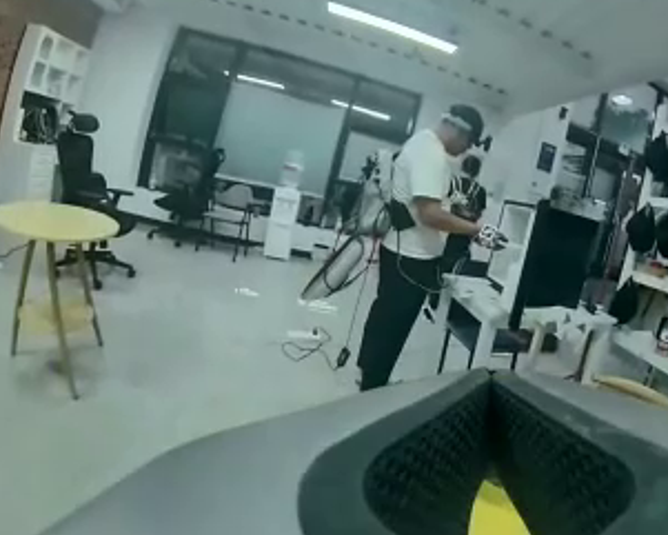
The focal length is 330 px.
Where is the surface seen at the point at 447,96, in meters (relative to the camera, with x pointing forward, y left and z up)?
(4.104, -1.434, 2.387)

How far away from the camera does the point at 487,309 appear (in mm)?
1311

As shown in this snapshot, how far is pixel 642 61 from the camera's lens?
1656mm

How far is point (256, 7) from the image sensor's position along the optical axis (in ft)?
12.016

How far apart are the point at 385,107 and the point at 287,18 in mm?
1744

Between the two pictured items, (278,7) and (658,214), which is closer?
(658,214)

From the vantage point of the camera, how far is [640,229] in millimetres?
1168

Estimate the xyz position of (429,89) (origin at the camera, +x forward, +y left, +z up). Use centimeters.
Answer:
(408.6, -116.4, 243.7)

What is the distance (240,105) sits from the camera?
4.460 metres

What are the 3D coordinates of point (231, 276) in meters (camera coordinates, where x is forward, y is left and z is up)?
(3.440, 0.974, -0.093)

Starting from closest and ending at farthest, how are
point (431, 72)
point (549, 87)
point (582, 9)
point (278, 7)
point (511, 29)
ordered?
point (582, 9) → point (511, 29) → point (549, 87) → point (278, 7) → point (431, 72)

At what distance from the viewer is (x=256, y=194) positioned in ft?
15.411

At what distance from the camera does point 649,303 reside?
1.302m

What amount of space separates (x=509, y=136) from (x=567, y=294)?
3754mm

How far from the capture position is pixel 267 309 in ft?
9.385

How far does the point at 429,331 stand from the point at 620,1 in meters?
3.030

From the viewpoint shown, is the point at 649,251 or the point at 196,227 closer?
the point at 649,251

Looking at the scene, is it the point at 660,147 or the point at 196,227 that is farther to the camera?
the point at 196,227

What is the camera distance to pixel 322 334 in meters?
2.571

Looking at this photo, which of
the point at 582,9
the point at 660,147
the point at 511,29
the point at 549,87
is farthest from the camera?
the point at 549,87

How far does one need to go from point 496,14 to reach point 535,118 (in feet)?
8.408

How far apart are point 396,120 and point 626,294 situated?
3871 millimetres

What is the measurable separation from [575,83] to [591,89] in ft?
0.632
